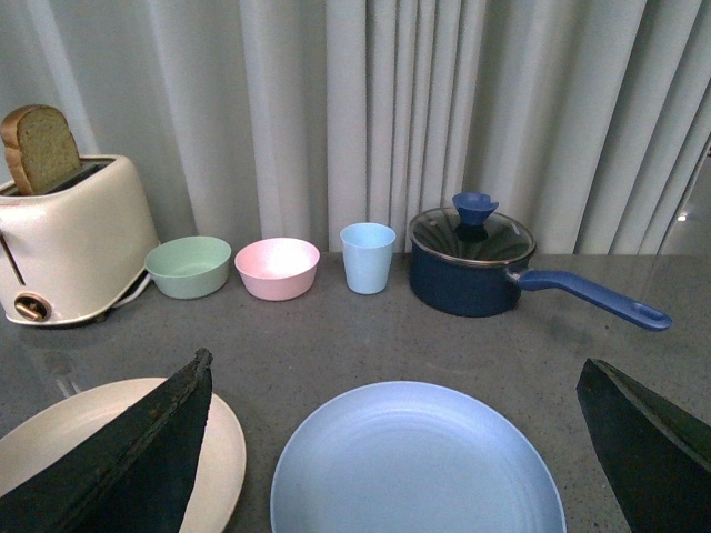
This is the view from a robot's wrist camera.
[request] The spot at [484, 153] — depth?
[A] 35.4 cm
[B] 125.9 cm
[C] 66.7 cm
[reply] C
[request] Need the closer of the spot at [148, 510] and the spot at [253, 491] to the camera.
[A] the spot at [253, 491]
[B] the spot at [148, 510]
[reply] B
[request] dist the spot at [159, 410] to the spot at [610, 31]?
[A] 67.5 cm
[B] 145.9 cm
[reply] A
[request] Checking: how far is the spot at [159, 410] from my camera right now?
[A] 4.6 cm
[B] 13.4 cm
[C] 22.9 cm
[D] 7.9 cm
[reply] D
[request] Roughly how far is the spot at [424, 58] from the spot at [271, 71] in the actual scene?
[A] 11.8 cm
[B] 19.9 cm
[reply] B
